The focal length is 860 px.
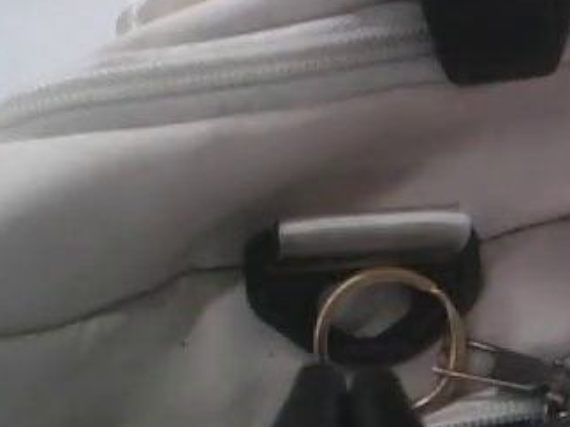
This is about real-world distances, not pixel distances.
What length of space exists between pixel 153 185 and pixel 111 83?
1.9cm

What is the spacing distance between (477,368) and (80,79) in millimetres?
92

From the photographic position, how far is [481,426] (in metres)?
0.165

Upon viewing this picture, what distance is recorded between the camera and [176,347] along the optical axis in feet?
0.558

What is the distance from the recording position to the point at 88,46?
0.319m

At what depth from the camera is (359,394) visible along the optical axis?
4.16 inches

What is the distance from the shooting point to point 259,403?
17.1cm

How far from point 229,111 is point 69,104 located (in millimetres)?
27

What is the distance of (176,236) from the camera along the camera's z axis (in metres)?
0.160

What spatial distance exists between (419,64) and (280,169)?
32mm

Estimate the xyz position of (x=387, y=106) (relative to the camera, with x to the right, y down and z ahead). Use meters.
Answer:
(0.019, -0.020, 0.160)

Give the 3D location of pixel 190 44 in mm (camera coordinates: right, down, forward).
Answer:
(-17, -31, 158)

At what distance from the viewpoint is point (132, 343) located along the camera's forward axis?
0.545ft

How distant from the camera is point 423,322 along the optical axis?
16.8cm

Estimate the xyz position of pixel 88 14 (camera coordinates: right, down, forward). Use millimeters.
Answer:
(-71, -73, 324)

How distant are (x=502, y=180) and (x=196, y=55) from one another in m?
0.066

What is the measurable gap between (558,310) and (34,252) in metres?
0.100

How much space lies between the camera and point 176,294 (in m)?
0.169
